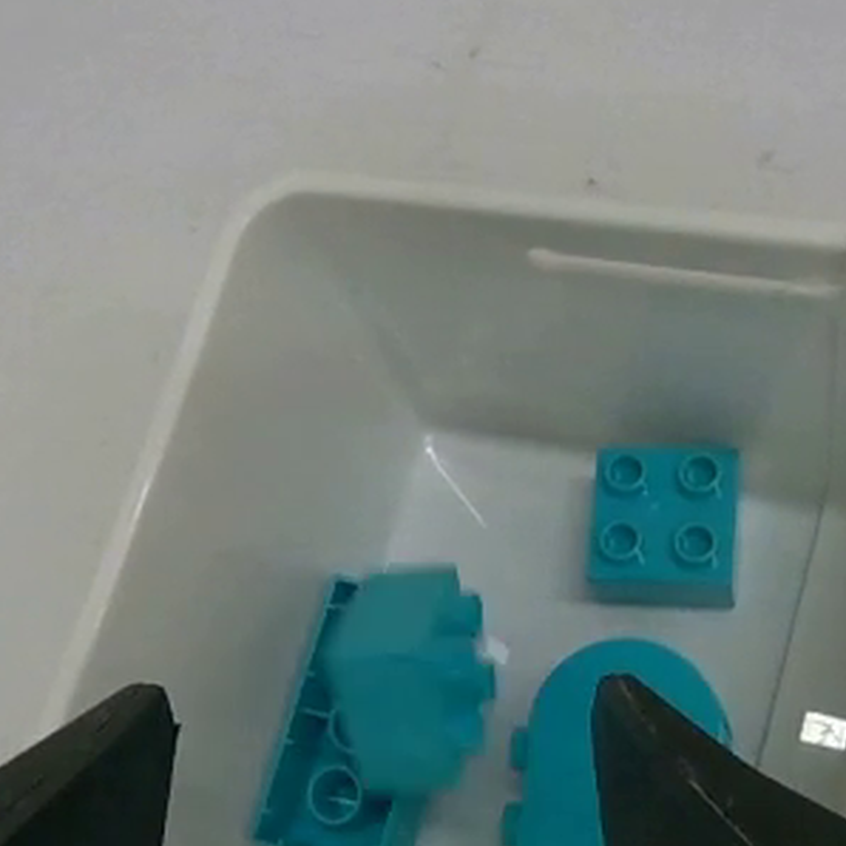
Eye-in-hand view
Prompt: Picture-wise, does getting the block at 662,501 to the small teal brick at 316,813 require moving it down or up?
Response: Down

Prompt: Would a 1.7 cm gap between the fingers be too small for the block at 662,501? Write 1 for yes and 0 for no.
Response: 1

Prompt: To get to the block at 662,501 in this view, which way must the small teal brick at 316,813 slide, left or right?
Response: Right

